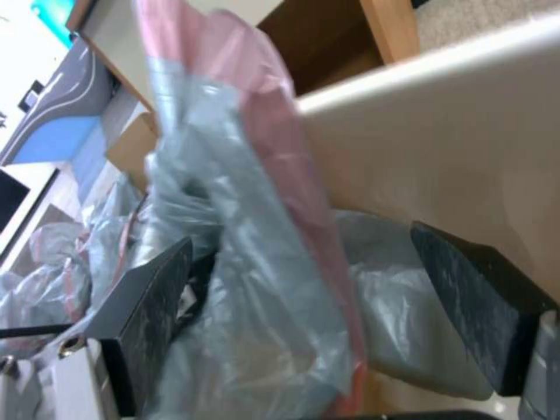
Operator: Need depth of pixel (94, 117) from the camera. Use cm. Format: JSON
Robot: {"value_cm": 495.2}
Operator: For this image, determine the depth of pixel (329, 66). Use cm. Format: JSON
Robot: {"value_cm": 63.9}
Operator: From where this photo was taken, how far away is pixel (81, 135) (cm)? Format: JSON
Robot: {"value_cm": 483.1}
Operator: Say which is nearer to the lens: pixel (398, 18) or pixel (160, 69). Format: JSON
Robot: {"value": "pixel (160, 69)"}
Operator: Which one is closer to the lens, pixel (476, 31) or pixel (341, 34), in this image? Format: JSON
Robot: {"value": "pixel (476, 31)"}
Operator: What's the distance between pixel (329, 66) and pixel (94, 117) (cm)? Format: JSON
Robot: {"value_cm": 557.5}
